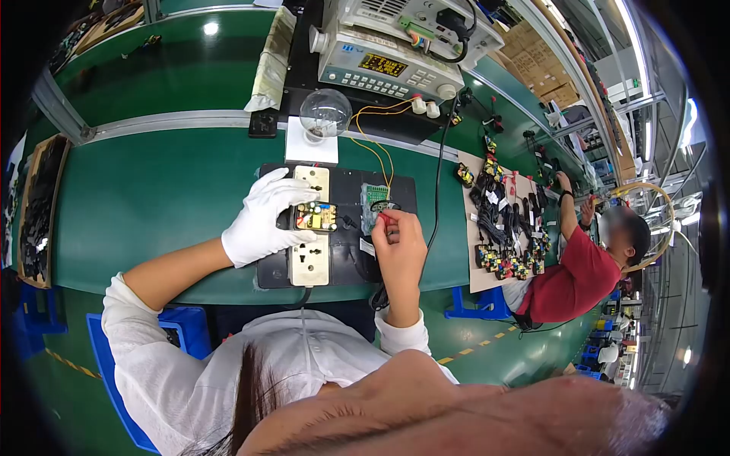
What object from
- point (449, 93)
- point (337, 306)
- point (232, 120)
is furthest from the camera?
point (337, 306)

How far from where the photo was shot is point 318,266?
1.025ft

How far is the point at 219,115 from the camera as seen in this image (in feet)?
1.039

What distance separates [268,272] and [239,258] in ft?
0.184

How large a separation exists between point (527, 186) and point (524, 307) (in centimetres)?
62.9

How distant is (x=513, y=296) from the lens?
1.011m

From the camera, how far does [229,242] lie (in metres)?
0.268

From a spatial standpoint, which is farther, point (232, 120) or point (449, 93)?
point (232, 120)

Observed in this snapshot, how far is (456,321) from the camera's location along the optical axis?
155.6cm

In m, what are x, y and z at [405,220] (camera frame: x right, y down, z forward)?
(0.063, -0.023, 0.320)

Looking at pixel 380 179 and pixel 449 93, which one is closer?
pixel 449 93

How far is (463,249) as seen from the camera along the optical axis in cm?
50.9

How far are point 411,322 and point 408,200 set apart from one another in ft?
0.717

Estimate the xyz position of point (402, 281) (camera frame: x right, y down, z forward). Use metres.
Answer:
(0.061, 0.064, 0.331)

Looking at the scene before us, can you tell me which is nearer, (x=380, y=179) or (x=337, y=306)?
(x=380, y=179)

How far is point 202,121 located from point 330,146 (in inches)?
9.48

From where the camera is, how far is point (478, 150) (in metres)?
0.604

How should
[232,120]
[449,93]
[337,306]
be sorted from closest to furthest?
[449,93]
[232,120]
[337,306]

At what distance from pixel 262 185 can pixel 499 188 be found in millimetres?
611

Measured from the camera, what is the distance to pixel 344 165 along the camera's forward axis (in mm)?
381

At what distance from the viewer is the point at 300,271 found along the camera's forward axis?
0.305 meters

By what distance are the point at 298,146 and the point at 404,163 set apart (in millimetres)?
228

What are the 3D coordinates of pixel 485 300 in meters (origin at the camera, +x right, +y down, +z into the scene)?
(0.954, 0.490, 1.559)
